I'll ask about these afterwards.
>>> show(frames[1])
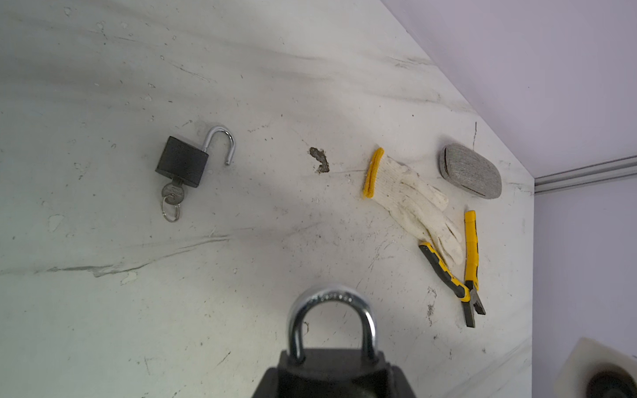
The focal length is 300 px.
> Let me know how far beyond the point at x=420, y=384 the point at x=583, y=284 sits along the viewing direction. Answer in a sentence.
The camera's distance to the point at x=583, y=284 is greater than its distance to the point at x=420, y=384 by 8.6 inches.
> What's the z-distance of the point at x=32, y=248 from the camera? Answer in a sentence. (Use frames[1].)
The depth of the point at x=32, y=248 is 7.7 inches.
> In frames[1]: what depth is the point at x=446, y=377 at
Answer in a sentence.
The point at x=446, y=377 appears at a camera distance of 15.7 inches.
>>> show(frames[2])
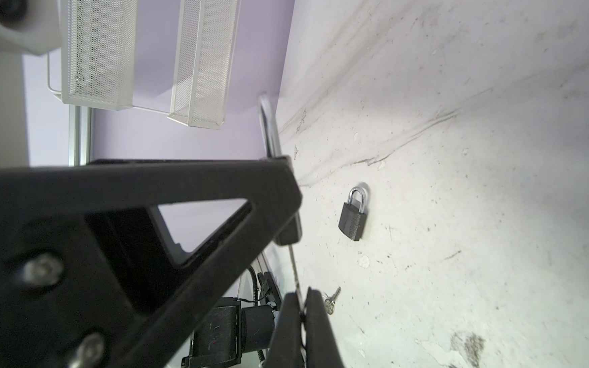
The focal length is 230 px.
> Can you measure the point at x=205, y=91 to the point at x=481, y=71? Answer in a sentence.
The distance separating the point at x=205, y=91 and the point at x=481, y=71 is roughly 15.9 inches.
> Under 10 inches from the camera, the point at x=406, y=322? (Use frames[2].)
Yes
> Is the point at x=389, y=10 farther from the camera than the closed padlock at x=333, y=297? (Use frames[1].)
Yes
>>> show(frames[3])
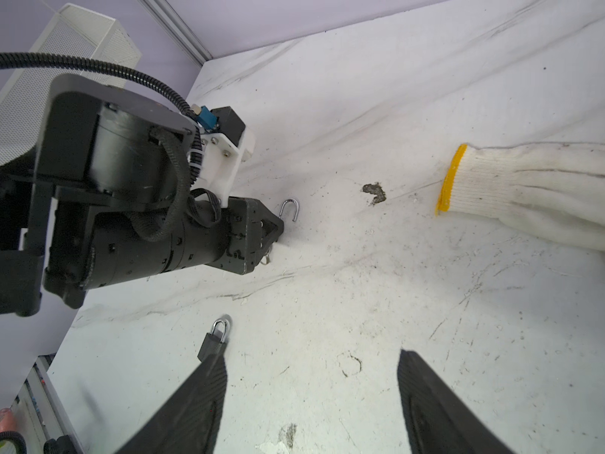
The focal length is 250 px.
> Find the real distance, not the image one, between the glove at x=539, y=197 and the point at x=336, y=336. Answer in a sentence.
As the crow flies, the glove at x=539, y=197 to the point at x=336, y=336 is 8.2 inches.
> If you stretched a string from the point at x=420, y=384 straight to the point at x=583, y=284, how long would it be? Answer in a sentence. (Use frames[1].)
The distance from the point at x=420, y=384 to the point at x=583, y=284 is 19.0 inches.
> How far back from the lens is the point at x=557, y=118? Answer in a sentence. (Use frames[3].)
The camera sees the point at x=557, y=118 at a depth of 8.8 inches.
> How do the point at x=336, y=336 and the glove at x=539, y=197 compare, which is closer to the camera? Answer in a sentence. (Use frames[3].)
Between the point at x=336, y=336 and the glove at x=539, y=197, the lens is nearest to the glove at x=539, y=197.
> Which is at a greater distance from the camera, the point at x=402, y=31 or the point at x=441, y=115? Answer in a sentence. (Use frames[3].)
Of the point at x=402, y=31 and the point at x=441, y=115, the one sitting further away is the point at x=402, y=31.
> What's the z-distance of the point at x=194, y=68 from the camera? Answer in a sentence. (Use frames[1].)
The scene depth at the point at x=194, y=68 is 10.9 inches.
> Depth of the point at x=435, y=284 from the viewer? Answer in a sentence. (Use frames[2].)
In camera coordinates, the point at x=435, y=284 has a depth of 6.5 inches.
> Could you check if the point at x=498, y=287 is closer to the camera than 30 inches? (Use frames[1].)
Yes
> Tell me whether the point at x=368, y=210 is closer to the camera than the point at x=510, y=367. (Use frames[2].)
No
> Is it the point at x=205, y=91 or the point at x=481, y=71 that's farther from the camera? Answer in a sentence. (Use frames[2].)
Of the point at x=205, y=91 and the point at x=481, y=71, the one sitting further away is the point at x=205, y=91.
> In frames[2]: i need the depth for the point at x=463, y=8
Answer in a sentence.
In camera coordinates, the point at x=463, y=8 has a depth of 6.2 inches.
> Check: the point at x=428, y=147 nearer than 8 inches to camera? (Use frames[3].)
No
